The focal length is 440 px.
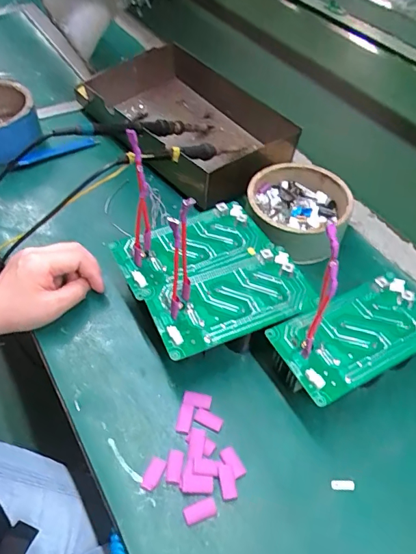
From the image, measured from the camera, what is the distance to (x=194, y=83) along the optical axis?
2.306 feet

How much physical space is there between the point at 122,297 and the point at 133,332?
45 mm

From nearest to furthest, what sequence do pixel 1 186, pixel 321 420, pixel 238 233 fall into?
pixel 321 420 < pixel 238 233 < pixel 1 186

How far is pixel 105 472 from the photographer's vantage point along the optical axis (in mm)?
356

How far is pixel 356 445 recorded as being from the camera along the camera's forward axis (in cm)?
38.2

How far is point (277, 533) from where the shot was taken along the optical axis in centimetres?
33.7

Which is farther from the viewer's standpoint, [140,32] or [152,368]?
[140,32]

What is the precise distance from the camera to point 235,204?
482 mm

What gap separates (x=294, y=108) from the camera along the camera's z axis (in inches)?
39.40

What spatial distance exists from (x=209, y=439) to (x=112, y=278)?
204mm

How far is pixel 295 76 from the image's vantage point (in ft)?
2.92

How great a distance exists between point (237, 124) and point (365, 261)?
1.000 feet

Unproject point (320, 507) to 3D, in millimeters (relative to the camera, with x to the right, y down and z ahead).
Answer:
(90, 184, 350)

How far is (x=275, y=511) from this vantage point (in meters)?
0.35

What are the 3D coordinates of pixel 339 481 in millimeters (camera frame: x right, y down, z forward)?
(108, 169, 361)

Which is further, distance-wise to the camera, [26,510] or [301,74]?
[301,74]

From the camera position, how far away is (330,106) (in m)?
0.90

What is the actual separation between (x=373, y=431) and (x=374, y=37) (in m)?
0.97

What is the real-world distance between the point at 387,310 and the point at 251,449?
180 millimetres

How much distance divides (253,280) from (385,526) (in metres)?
0.23

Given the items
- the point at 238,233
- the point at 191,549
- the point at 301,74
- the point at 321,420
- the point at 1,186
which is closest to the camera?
the point at 191,549

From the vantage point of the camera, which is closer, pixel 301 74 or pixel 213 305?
pixel 213 305

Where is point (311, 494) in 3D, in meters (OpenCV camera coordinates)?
(0.084, 0.177, 0.356)
